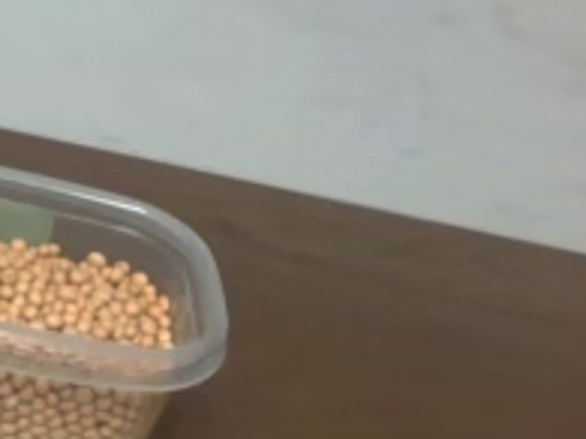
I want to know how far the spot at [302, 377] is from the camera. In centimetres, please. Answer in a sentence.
The distance from the camera to the spot at [302, 377] is 46.0 cm.
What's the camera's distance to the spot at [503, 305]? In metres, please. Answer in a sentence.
Measured from the camera, the spot at [503, 305] is 0.610 m away.
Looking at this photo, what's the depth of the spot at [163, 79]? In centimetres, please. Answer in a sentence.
Looking through the camera, the spot at [163, 79] is about 60.9 cm away.
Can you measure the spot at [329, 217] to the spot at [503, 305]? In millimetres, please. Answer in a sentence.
Measured point to point, the spot at [329, 217] and the spot at [503, 305] are 113 mm apart.
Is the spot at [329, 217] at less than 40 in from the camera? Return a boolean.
true
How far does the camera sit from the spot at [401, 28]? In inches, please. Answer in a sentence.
Along the camera's viewing axis, the spot at [401, 28] is 25.1 in out.
